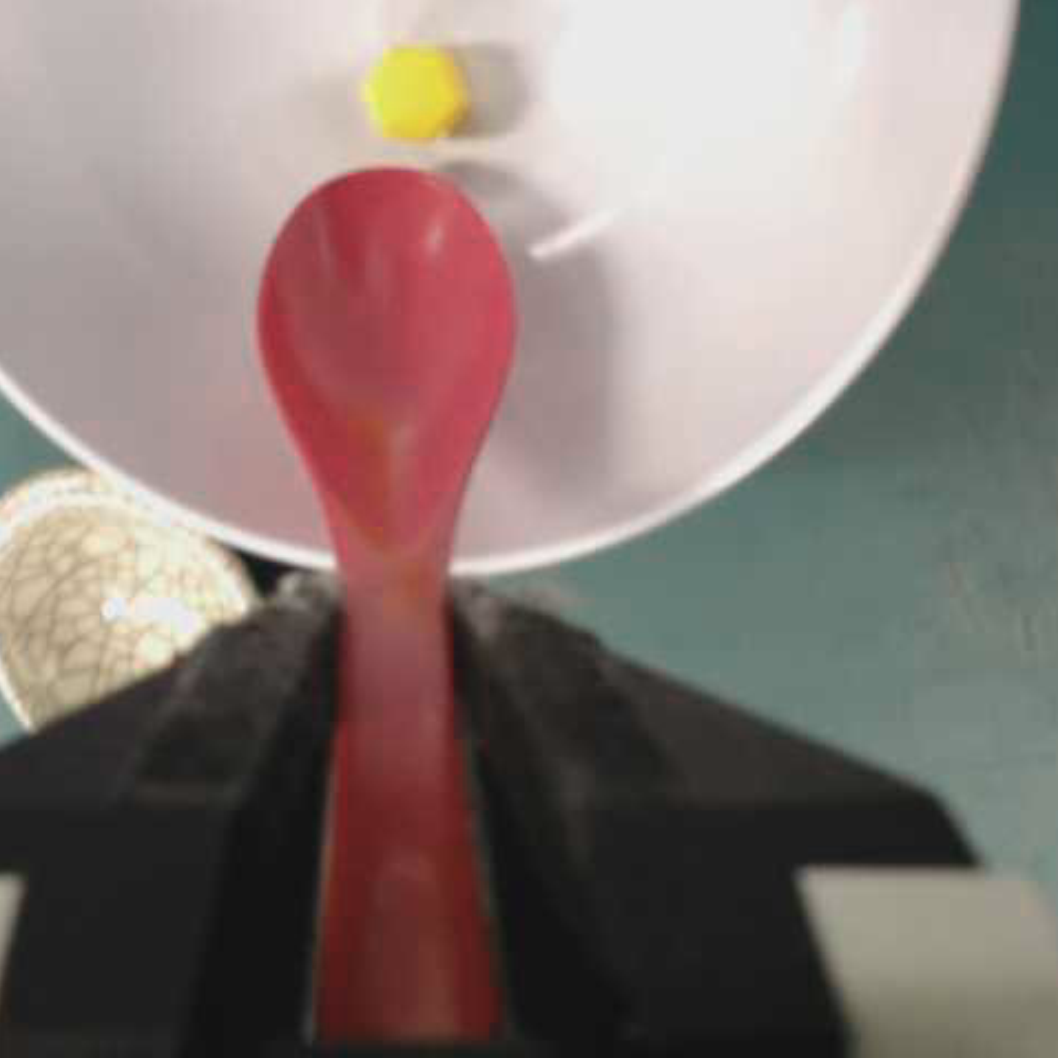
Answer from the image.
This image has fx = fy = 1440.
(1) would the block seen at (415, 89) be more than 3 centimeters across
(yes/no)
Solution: no
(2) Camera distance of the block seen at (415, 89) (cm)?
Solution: 20.9 centimeters
